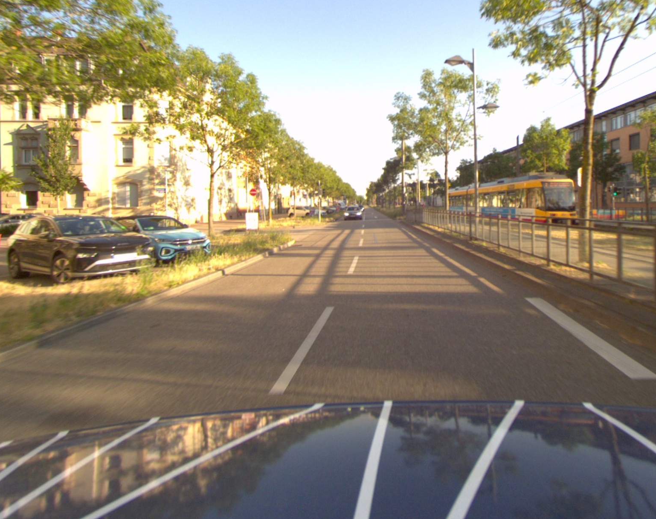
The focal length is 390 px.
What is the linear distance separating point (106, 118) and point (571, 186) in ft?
116

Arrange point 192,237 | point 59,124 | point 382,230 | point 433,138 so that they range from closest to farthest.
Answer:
point 192,237
point 433,138
point 382,230
point 59,124

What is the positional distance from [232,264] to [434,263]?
18.1ft

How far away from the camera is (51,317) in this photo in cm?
660

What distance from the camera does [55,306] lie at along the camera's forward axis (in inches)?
296

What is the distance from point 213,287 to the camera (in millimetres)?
8957

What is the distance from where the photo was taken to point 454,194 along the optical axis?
41477 mm

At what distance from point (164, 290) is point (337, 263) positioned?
15.8ft

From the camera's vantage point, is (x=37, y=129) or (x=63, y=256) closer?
(x=63, y=256)

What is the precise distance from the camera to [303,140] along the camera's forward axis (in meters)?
43.4

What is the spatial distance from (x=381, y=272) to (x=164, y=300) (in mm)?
4616

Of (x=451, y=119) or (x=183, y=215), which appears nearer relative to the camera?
(x=451, y=119)

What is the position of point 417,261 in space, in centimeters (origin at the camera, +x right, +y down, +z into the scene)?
(261, 6, 1081)

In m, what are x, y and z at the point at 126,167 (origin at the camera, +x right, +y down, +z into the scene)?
(-16.22, -7.81, 34.55)

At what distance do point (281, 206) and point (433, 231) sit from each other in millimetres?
60317

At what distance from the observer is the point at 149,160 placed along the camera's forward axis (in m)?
34.2

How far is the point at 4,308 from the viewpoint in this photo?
24.6 feet

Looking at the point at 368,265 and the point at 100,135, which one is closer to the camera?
the point at 368,265

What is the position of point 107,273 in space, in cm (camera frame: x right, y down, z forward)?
(-492, 24, 1001)

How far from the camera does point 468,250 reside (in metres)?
11.5

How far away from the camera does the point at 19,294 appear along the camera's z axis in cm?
905

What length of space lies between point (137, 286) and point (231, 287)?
172 centimetres

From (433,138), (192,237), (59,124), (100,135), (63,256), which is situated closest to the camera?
(63,256)
